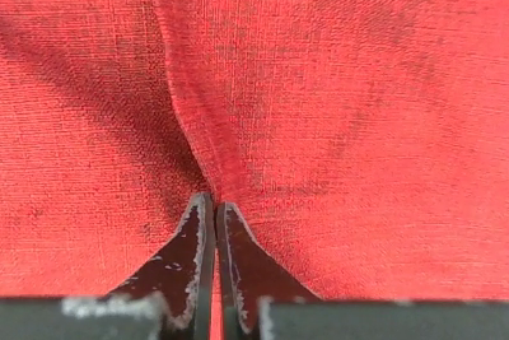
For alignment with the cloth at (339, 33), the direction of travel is right.
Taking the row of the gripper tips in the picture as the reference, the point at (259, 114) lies above it.
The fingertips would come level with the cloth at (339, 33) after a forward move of 2.0 inches.
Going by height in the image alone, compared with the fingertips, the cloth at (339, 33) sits higher.
